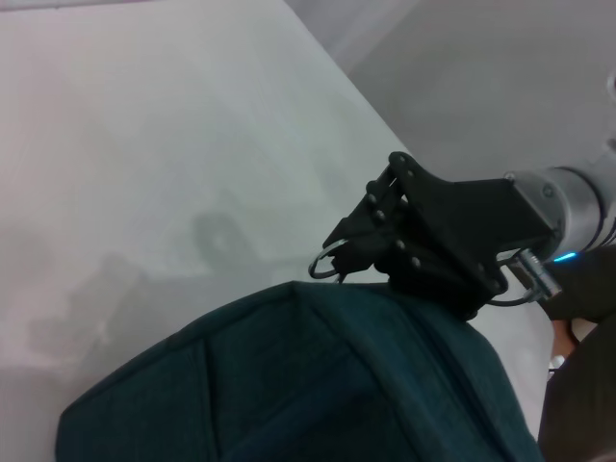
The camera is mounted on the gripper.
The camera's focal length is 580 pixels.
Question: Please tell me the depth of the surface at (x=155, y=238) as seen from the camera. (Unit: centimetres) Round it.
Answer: 42 centimetres

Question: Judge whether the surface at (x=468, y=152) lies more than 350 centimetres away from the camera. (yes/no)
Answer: no

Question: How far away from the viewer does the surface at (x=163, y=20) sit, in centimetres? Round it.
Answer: 57 centimetres

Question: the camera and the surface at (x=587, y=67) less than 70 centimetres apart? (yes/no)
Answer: no

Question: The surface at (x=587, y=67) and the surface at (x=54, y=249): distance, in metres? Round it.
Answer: 1.49 metres

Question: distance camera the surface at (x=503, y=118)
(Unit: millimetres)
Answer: 1625 millimetres

